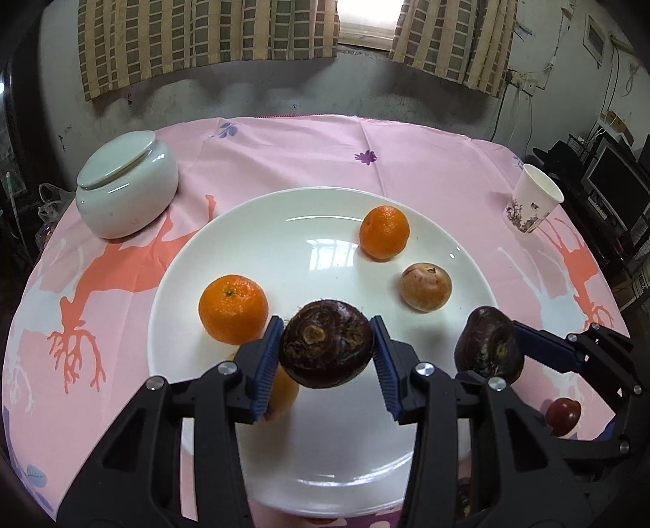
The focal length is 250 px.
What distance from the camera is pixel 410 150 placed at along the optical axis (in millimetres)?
349

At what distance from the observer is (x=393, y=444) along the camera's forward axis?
0.12 metres

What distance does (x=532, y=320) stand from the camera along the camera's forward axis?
0.19m

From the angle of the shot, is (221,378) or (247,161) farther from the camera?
(247,161)

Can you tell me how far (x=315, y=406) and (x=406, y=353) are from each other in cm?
8.6

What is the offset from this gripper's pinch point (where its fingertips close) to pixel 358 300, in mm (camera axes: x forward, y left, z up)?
(61, -27, 2)

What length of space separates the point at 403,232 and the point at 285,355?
138 millimetres

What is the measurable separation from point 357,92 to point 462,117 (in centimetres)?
45.1

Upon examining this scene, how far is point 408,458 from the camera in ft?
0.37

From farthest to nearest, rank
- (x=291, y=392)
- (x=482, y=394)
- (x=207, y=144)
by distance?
(x=207, y=144)
(x=291, y=392)
(x=482, y=394)

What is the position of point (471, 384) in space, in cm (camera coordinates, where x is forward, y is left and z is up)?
(7.0, -5.2, -4.6)

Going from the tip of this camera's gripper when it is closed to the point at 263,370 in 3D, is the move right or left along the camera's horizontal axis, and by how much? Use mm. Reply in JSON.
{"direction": "left", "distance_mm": 22}

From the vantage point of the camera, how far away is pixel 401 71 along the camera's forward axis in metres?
0.66

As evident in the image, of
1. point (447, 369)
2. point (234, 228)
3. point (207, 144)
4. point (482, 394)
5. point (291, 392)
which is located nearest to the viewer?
point (482, 394)

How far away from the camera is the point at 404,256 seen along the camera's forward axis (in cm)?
21.7

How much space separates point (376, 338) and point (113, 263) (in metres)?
0.26

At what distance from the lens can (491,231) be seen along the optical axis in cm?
26.1

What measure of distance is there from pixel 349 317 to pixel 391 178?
0.773 ft

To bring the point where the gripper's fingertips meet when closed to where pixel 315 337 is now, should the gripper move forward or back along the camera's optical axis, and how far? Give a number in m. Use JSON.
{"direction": "back", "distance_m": 0.029}

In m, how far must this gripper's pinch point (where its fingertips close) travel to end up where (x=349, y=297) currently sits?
0.07

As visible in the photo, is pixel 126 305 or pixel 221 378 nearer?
pixel 221 378

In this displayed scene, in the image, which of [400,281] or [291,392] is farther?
[400,281]

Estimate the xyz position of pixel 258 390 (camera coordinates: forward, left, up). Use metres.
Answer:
(0.072, 0.022, -0.044)

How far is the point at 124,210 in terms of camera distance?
0.19 m

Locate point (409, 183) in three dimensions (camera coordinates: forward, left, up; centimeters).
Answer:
(29.3, -10.7, 9.4)

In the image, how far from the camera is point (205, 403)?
0.187 feet

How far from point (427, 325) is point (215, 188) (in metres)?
0.26
